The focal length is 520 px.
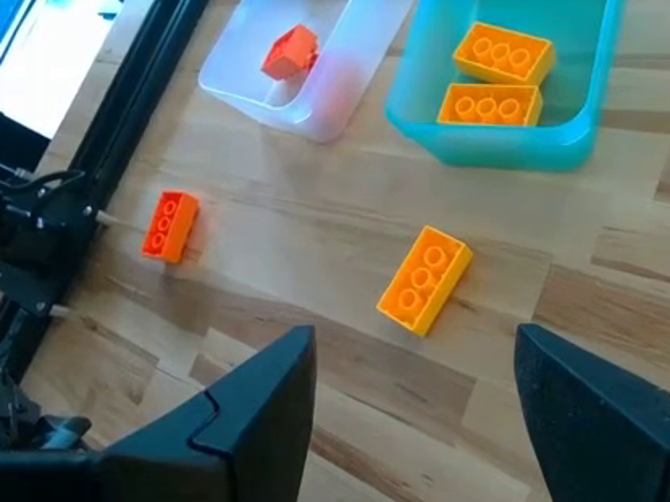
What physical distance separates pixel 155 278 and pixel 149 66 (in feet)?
0.872

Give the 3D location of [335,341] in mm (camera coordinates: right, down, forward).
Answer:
(1, 65, 380)

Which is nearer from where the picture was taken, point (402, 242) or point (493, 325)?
point (493, 325)

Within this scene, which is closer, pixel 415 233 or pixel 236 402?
pixel 236 402

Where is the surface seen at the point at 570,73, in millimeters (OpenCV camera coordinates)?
(163, -123, 352)

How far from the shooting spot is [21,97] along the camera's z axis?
3.133 meters

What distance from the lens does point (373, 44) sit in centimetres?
43.7

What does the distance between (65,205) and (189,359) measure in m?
0.257

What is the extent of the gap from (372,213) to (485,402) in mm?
163

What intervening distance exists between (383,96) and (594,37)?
0.540ft

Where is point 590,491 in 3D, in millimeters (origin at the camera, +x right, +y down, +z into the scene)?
(38, 36, 74)

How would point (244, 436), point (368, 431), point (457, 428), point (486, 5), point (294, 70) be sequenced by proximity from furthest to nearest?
point (294, 70), point (486, 5), point (368, 431), point (457, 428), point (244, 436)

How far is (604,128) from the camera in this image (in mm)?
326

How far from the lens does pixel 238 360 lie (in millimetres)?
421

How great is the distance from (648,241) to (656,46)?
0.135 metres

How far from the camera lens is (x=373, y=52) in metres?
0.441

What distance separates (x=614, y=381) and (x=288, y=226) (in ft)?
1.237

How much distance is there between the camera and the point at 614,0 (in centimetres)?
29.6

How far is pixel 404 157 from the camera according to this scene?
40.4cm

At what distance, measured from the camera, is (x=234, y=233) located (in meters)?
0.473

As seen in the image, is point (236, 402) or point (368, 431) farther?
point (368, 431)

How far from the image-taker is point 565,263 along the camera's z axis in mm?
311

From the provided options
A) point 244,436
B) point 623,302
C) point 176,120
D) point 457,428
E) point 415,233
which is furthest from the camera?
point 176,120
